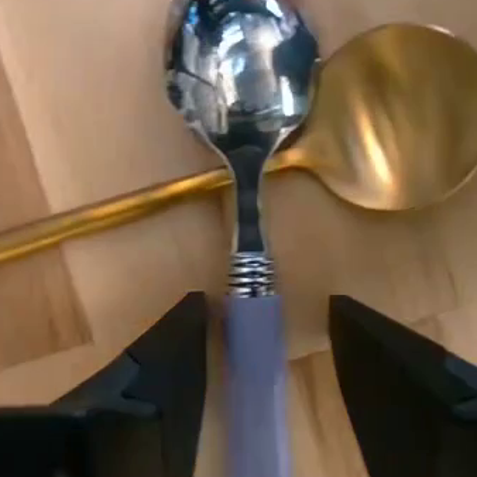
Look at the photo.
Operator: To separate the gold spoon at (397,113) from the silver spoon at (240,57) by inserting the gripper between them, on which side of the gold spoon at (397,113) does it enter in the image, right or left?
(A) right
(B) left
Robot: (B) left
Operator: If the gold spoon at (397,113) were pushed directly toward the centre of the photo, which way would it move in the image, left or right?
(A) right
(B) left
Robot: (B) left
